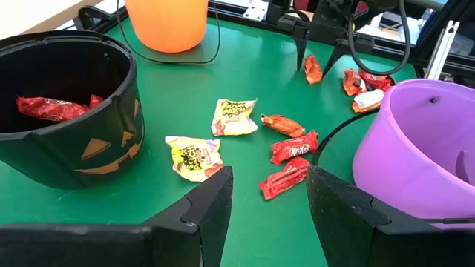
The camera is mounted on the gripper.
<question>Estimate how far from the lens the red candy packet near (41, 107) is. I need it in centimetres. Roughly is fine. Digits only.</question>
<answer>31</answer>
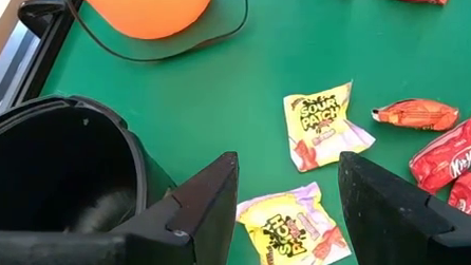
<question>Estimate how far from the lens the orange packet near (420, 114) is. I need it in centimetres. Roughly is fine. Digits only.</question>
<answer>29</answer>
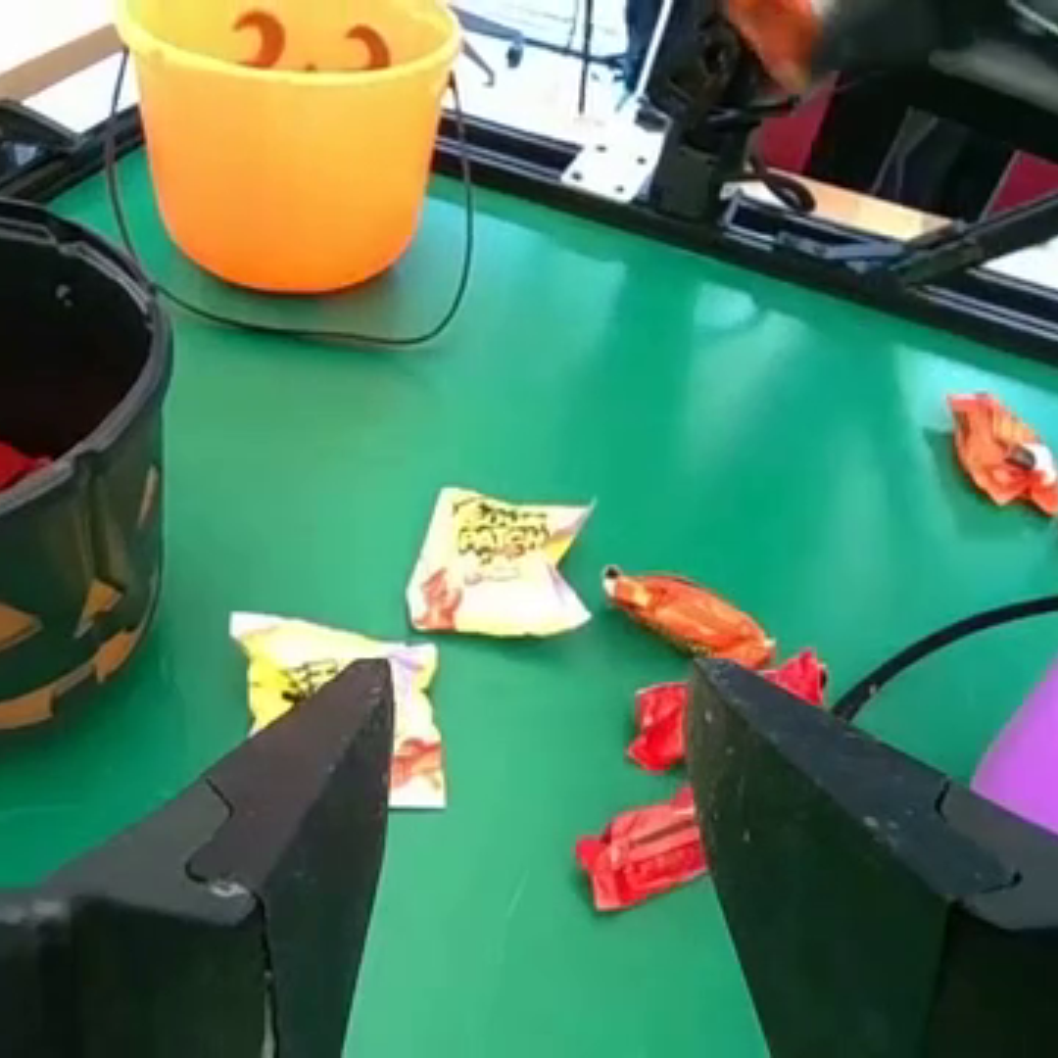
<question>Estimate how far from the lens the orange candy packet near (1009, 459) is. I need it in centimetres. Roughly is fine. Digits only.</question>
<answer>49</answer>
